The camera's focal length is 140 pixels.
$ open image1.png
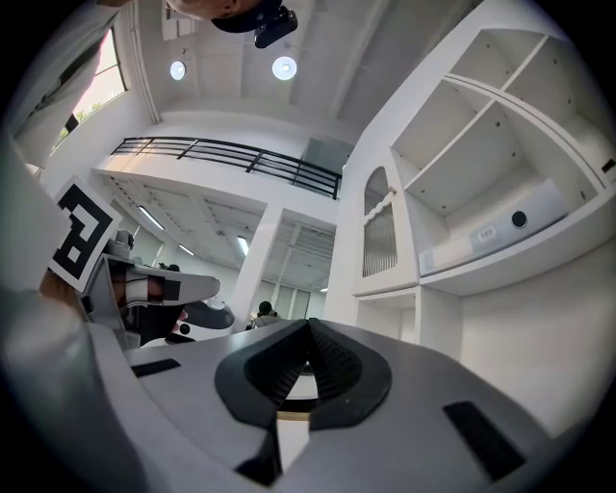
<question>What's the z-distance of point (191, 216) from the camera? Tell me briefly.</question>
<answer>The scene depth at point (191, 216) is 3.01 meters.</answer>
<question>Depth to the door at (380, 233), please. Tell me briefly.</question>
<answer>The scene depth at the door at (380, 233) is 0.50 meters.</answer>
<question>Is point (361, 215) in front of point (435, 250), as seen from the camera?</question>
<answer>No.</answer>
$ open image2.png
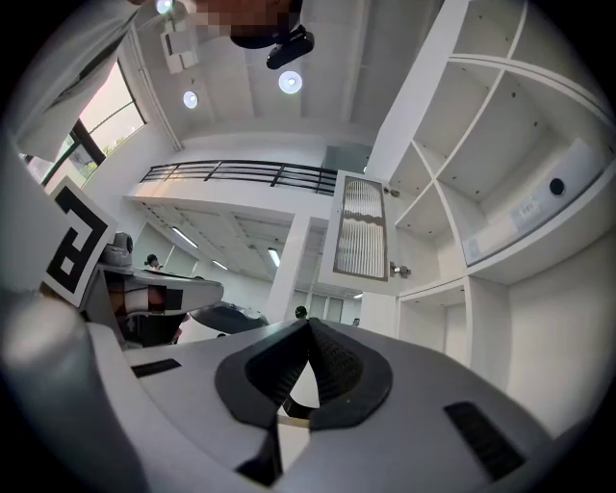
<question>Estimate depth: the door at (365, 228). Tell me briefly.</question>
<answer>The scene depth at the door at (365, 228) is 0.59 meters.</answer>
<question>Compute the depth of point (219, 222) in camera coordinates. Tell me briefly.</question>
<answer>Looking through the camera, point (219, 222) is about 3.08 meters away.</answer>
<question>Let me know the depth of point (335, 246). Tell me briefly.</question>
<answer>In camera coordinates, point (335, 246) has a depth of 0.55 meters.</answer>
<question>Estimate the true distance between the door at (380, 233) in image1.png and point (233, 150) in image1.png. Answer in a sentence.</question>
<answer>The straight-line distance between the door at (380, 233) in image1.png and point (233, 150) in image1.png is 3.04 meters.</answer>
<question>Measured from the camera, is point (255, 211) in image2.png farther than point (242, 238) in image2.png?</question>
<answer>No.</answer>
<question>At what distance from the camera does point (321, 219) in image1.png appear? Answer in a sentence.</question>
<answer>The camera is separated from point (321, 219) in image1.png by 1.97 meters.</answer>
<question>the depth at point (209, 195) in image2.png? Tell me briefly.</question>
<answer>The depth of point (209, 195) in image2.png is 2.10 meters.</answer>
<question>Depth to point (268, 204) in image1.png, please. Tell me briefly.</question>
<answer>The depth of point (268, 204) in image1.png is 1.83 meters.</answer>
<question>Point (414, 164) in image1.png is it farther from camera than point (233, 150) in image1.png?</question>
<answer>No.</answer>
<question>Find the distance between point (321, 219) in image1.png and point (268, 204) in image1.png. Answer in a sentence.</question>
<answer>In the real scene, point (321, 219) in image1.png and point (268, 204) in image1.png are separated by 0.75 meters, point to point.</answer>
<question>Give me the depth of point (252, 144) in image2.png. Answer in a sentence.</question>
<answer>As far as I can tell, point (252, 144) in image2.png is 3.32 meters from the camera.</answer>
